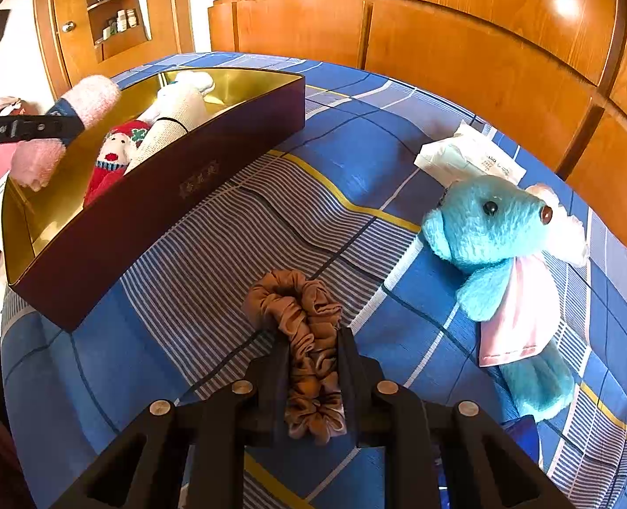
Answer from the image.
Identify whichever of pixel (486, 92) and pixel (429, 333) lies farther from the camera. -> Pixel (486, 92).
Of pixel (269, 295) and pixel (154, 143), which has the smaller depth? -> Pixel (269, 295).
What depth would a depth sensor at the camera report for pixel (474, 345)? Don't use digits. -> Twelve centimetres.
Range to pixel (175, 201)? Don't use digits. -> Fifteen centimetres.
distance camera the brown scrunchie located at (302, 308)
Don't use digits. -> Twelve centimetres.
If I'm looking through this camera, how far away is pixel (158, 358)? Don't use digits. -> Eleven centimetres.
